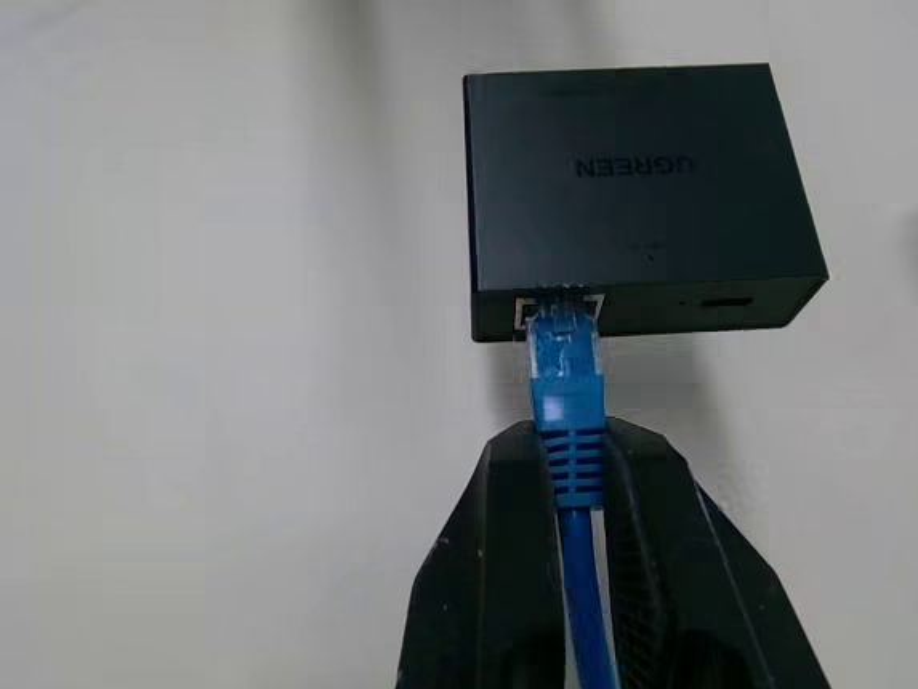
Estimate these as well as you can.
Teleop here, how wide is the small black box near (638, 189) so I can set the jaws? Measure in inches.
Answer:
About 2.1 in.
